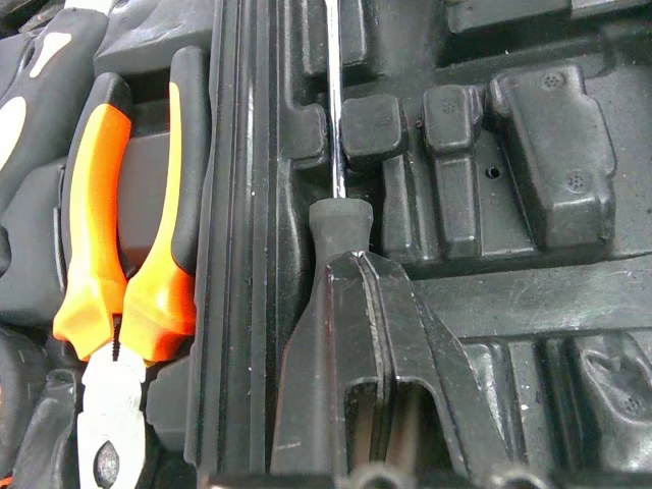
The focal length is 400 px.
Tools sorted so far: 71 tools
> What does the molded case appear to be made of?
The case appears to be made of black plastic.
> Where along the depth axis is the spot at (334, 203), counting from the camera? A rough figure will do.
11 cm.
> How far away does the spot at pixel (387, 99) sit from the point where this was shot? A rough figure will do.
The depth is 12 cm.
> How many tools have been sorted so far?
So far, 71 tools have been sorted.
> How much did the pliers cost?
The photo can't tell me what the pliers cost.
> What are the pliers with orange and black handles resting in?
The pliers are resting in a molded black tool case.
